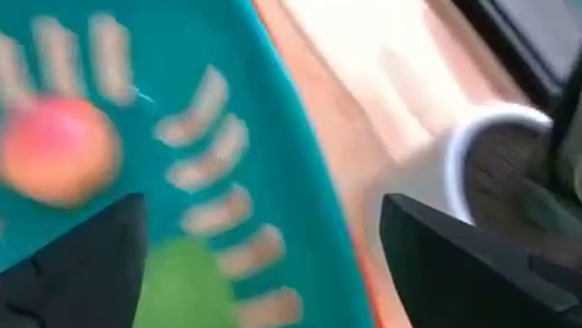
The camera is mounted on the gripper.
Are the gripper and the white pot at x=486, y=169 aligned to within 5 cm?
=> no
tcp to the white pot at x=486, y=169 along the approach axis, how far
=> That'd be 113 mm.
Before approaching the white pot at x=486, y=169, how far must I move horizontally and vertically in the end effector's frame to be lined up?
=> You'd move 116 mm to the right and 41 mm down.
